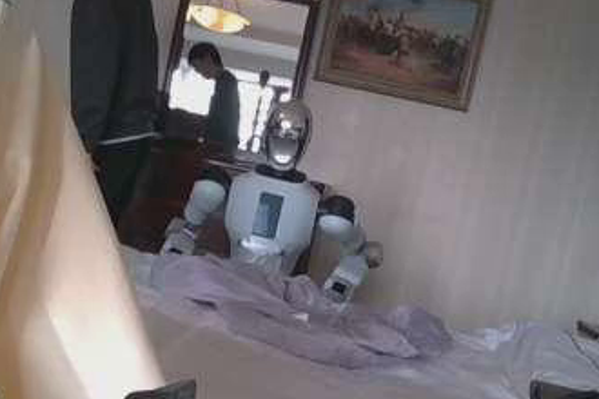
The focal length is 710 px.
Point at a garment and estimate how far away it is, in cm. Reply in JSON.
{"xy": [224, 100], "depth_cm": 364.9}
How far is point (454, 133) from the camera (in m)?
3.650
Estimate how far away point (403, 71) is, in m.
3.631
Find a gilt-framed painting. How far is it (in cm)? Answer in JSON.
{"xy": [402, 35], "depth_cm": 361.9}
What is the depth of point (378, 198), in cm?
369.5
